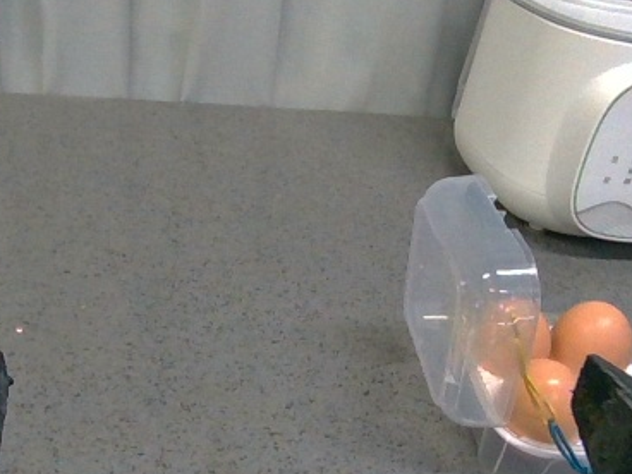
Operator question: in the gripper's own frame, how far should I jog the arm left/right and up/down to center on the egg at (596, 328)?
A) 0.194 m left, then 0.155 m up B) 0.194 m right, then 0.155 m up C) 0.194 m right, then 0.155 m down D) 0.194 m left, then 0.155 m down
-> C)
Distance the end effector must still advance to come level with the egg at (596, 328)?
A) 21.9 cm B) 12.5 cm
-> A)
